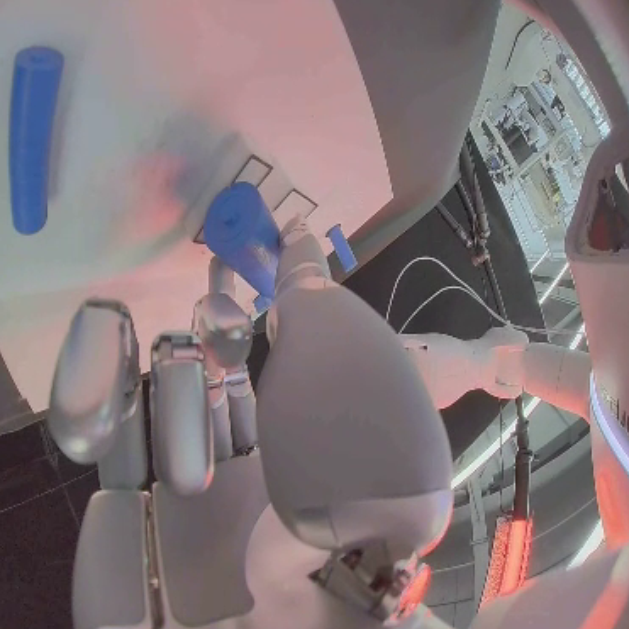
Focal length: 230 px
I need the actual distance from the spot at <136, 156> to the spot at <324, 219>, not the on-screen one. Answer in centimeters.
19 cm.
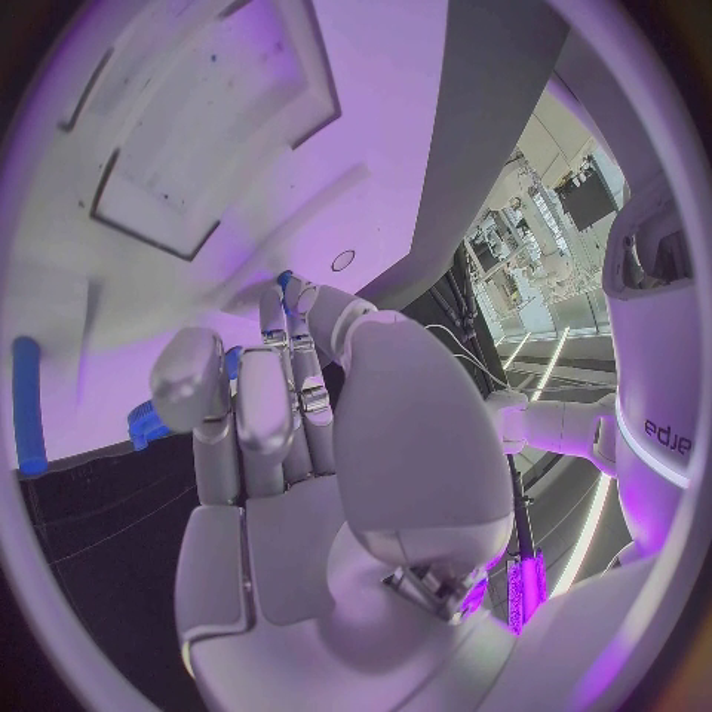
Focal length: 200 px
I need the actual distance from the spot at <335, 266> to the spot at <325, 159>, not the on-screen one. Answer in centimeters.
9 cm.
